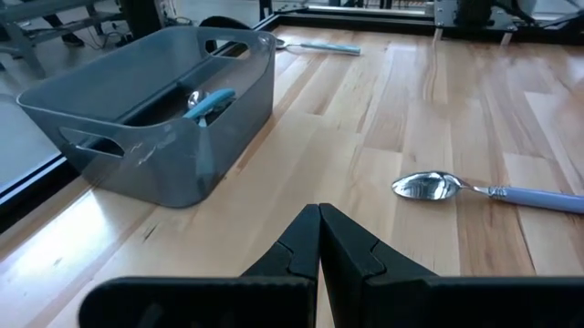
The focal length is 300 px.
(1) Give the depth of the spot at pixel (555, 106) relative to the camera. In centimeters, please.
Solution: 34 centimeters
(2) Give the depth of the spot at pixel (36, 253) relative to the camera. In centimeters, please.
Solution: 20 centimeters
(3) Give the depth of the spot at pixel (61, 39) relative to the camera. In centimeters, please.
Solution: 336 centimeters
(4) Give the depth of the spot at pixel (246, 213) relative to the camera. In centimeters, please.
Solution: 23 centimeters
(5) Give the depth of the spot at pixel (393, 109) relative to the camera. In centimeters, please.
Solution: 34 centimeters
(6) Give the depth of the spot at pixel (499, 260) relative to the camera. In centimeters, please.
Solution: 19 centimeters
